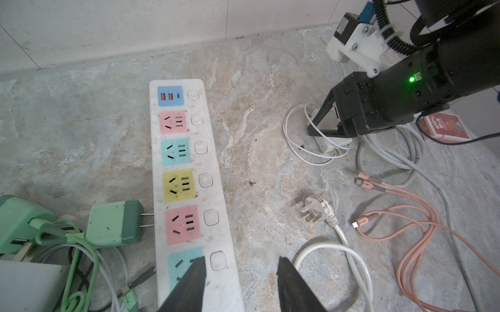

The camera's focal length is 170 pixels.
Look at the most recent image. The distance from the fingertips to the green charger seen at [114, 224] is 15.6 centimetres.
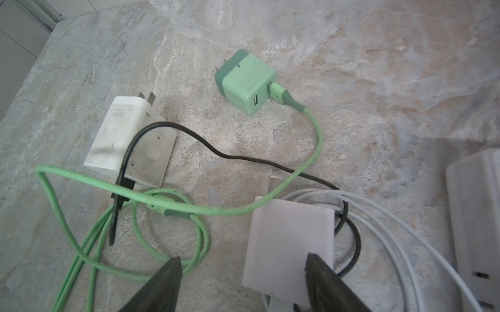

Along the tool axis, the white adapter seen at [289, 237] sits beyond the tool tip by 1.3 centimetres.
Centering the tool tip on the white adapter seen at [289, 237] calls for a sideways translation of 2.9 centimetres to the right.
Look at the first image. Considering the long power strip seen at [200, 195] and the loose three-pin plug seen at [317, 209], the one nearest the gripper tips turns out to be the long power strip.
